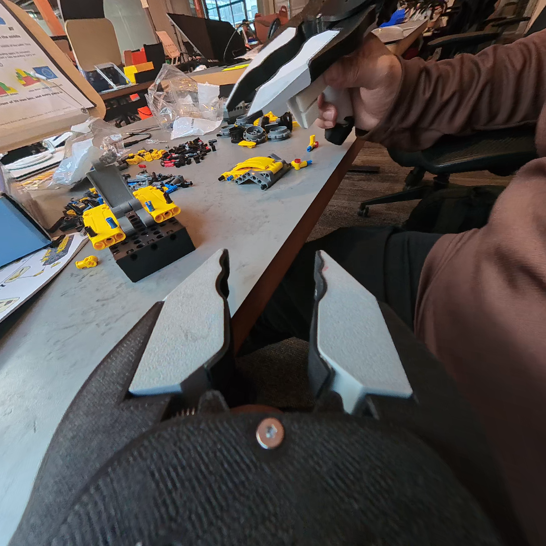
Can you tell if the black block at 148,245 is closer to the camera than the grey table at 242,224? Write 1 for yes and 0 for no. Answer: 1
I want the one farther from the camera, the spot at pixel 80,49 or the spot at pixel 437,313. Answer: The spot at pixel 80,49.
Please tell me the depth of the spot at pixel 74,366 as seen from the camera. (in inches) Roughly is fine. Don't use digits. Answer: Five inches.
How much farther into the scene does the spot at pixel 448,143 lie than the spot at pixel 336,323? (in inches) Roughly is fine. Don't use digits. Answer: Eight inches.
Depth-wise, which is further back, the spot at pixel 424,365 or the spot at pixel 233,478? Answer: The spot at pixel 424,365.
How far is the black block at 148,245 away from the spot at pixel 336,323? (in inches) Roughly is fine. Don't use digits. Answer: Six inches.
